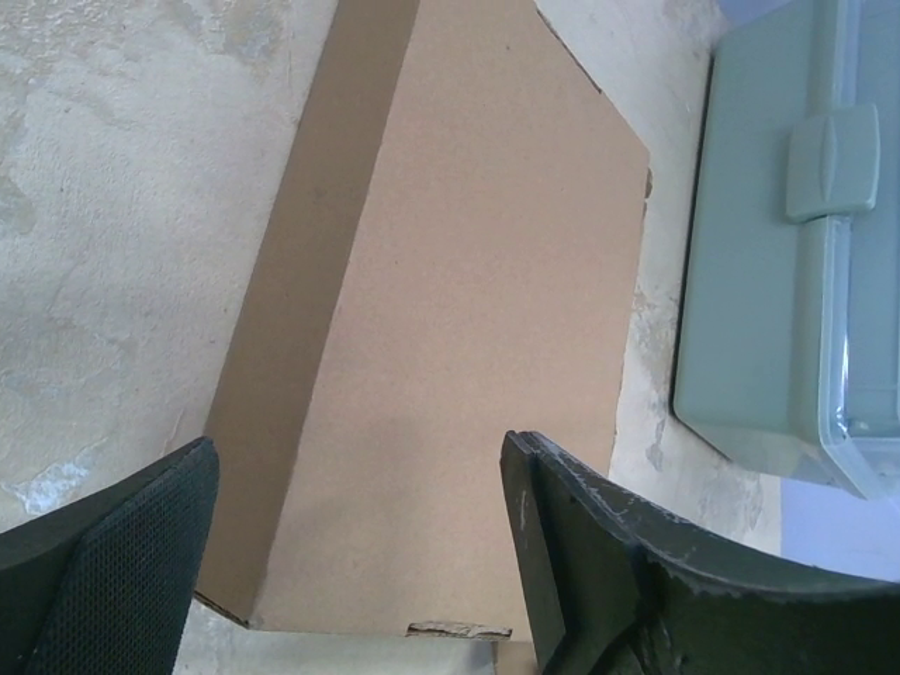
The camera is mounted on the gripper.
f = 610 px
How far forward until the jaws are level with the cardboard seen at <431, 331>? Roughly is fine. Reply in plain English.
Projected onto the approach axis, the distance from the fingertips to the cardboard seen at <431, 331> comes to 6 centimetres.

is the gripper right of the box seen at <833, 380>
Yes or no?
No

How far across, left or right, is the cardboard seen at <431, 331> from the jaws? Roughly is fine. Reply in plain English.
To be in line with the cardboard seen at <431, 331>, the fingertips should slide 2 centimetres to the right.

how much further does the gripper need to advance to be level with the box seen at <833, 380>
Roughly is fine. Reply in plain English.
The gripper's remaining advance to be level with the box seen at <833, 380> is 17 centimetres.

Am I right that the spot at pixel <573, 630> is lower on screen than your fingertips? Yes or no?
Yes.

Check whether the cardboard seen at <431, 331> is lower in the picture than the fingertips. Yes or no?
No.

